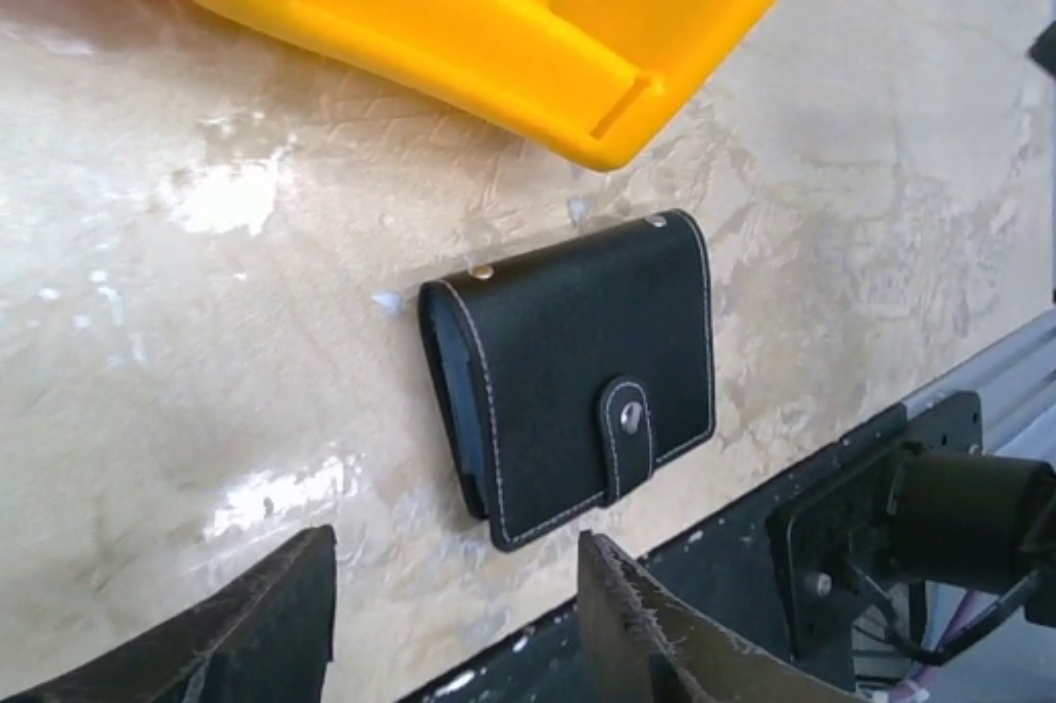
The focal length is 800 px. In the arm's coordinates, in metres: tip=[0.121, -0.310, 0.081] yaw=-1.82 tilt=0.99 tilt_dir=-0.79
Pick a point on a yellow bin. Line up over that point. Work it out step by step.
Yellow bin: at (572, 33)
Spot straight below the gripper: (298, 506)
Gap right in the image: about 0.045 m
Gap up in the image: about 0.112 m
Image right, in the arm's axes = (cos(yaw), sin(yaw)) = (cos(-1.82), sin(-1.82)) = (-0.247, -0.969)
Image up, in the arm's axes = (-sin(yaw), cos(yaw)) = (0.969, -0.247)
Move = gap right * image right + gap up * image up = 0.045 * (-0.247, -0.969) + 0.112 * (0.969, -0.247) = (0.097, -0.071) m
New position = tip + move = (0.121, -0.310) + (0.097, -0.071) = (0.218, -0.381) m
Distance to move = sqrt(0.097^2 + (-0.071)^2) = 0.120 m
Lined up already (within 0.02 m)? 0.120 >= 0.02, so no
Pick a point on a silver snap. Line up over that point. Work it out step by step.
Silver snap: at (632, 413)
Spot straight below the gripper: (298, 506)
Gap right in the image: about 0.096 m
Gap up in the image: about 0.022 m
Image right, in the arm's axes = (cos(yaw), sin(yaw)) = (cos(-1.82), sin(-1.82)) = (-0.247, -0.969)
Image up, in the arm's axes = (-sin(yaw), cos(yaw)) = (0.969, -0.247)
Move = gap right * image right + gap up * image up = 0.096 * (-0.247, -0.969) + 0.022 * (0.969, -0.247) = (-0.002, -0.098) m
New position = tip + move = (0.121, -0.310) + (-0.002, -0.098) = (0.119, -0.408) m
Distance to move = sqrt((-0.002)^2 + (-0.098)^2) = 0.098 m
Lined up already (within 0.02 m)? 0.098 >= 0.02, so no
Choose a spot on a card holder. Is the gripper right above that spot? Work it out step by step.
Card holder: at (568, 350)
Spot straight below the gripper: (298, 506)
Gap right in the image: about 0.072 m
Gap up in the image: about 0.041 m
Image right, in the arm's axes = (cos(yaw), sin(yaw)) = (cos(-1.82), sin(-1.82)) = (-0.247, -0.969)
Image up, in the arm's axes = (-sin(yaw), cos(yaw)) = (0.969, -0.247)
Move = gap right * image right + gap up * image up = 0.072 * (-0.247, -0.969) + 0.041 * (0.969, -0.247) = (0.022, -0.080) m
New position = tip + move = (0.121, -0.310) + (0.022, -0.080) = (0.143, -0.390) m
Distance to move = sqrt(0.022^2 + (-0.080)^2) = 0.083 m
Lined up (within 0.02 m)? 0.083 >= 0.02, so no
